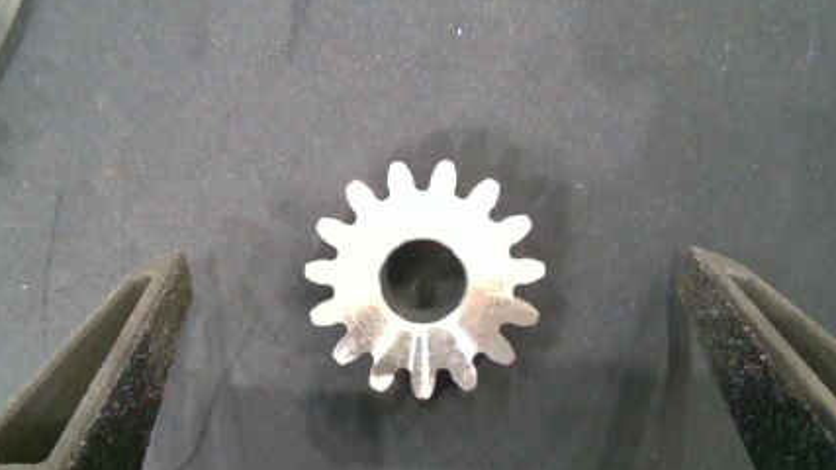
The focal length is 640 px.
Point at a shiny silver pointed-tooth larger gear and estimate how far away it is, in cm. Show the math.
Location: (427, 218)
Edges: (324, 284), (543, 275)
Size in the image = √((543 − 324)² + (284 − 275)²) = 219 px
Physical size ≈ 3.7 cm
Depth = focal length × physical size ÷ size in the image = 640 × 3.7 ÷ 219 = 10.8 cm
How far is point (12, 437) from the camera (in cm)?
8.2
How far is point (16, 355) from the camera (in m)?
0.15
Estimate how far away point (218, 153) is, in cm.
13.6
